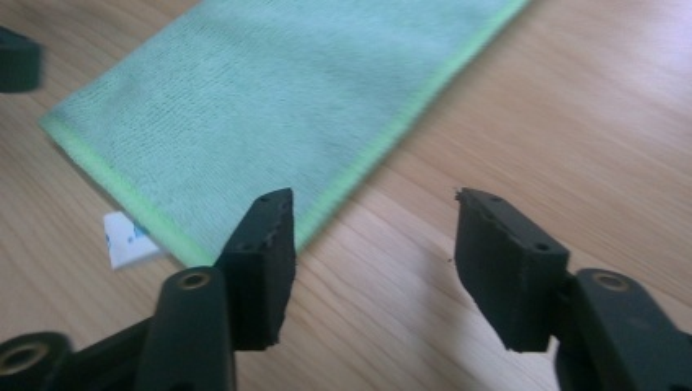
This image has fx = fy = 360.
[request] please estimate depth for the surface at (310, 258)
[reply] 0.123m.
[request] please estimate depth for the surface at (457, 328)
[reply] 0.111m.
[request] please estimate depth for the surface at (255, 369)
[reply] 0.108m.
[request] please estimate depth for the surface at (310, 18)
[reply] 0.173m.
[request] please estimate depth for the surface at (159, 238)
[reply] 0.129m.
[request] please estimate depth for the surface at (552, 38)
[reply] 0.167m.
